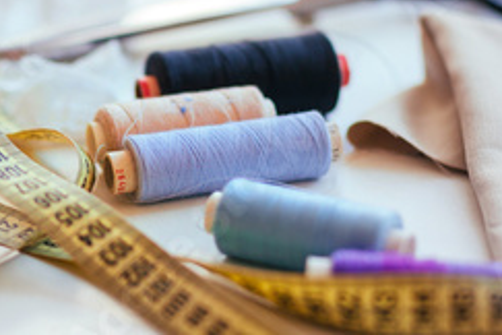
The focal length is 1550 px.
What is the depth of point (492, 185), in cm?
42.5
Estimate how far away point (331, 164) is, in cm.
44.9
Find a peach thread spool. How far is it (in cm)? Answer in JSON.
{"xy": [174, 114], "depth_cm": 45.2}
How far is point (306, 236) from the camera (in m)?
0.389
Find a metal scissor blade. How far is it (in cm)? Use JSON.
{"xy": [155, 19], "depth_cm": 52.8}
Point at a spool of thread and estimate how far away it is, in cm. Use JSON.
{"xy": [222, 156], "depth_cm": 43.1}
